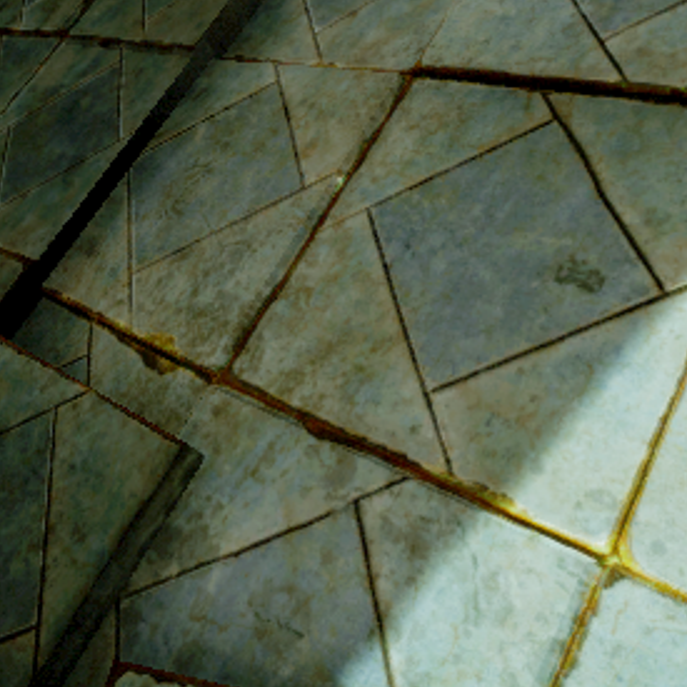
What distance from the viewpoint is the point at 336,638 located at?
1.33 metres

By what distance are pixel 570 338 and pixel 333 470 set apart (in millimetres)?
489

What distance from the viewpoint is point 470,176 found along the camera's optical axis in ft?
5.64

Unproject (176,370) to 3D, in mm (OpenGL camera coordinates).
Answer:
(-381, -53, -1839)

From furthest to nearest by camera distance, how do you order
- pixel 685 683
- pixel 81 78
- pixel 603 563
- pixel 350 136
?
pixel 81 78 > pixel 350 136 > pixel 603 563 > pixel 685 683

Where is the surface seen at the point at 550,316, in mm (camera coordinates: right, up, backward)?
(381, 58, -1466)

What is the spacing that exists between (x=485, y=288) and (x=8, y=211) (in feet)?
5.13

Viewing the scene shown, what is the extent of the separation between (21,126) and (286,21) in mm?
988

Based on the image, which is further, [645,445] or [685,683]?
[645,445]

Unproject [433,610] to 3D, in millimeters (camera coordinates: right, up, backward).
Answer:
(139, -404, -1278)

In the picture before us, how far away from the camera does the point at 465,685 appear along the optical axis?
1205 millimetres

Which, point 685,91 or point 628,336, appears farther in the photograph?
point 685,91

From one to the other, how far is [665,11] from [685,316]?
29.3 inches

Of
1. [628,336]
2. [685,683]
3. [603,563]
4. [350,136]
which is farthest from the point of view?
[350,136]

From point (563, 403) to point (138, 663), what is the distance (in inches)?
34.6

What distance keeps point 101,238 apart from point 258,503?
1.03 metres

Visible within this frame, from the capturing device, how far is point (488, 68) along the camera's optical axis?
71.5 inches

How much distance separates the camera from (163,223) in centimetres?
210

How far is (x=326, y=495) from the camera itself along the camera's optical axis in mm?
1466

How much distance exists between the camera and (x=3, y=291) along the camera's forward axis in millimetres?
2166

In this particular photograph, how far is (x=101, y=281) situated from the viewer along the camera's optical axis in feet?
6.89

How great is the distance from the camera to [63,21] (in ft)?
9.32
